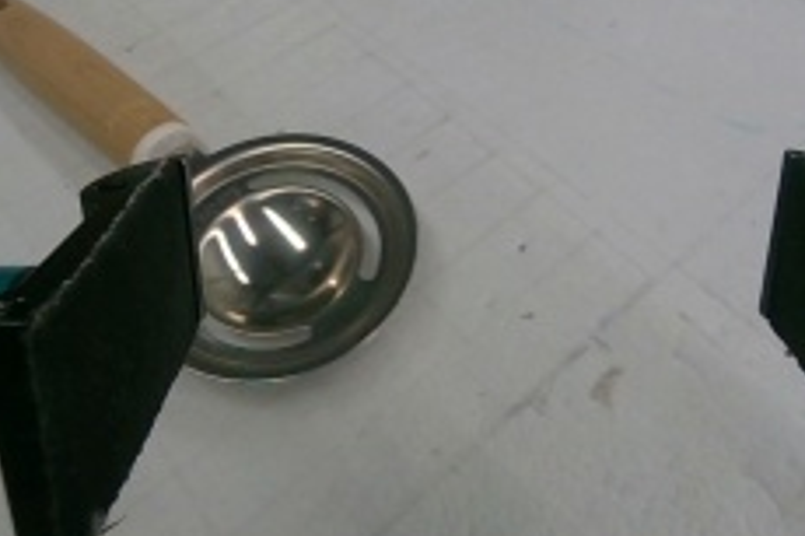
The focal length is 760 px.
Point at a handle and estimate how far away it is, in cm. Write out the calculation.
Pixel: (110, 106)
Opposite edges: (49, 103), (91, 51)
Span in the image = sqrt((91 - 49)^2 + (103 - 51)^2) = 67 px
Actual span ≈ 2.0 cm
Distance = focal length * actual span / span in the image = 760 * 2.0 / 67 = 22.7 cm
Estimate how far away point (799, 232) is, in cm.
9.5
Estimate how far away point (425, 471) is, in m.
0.166
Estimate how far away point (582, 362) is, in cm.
18.1
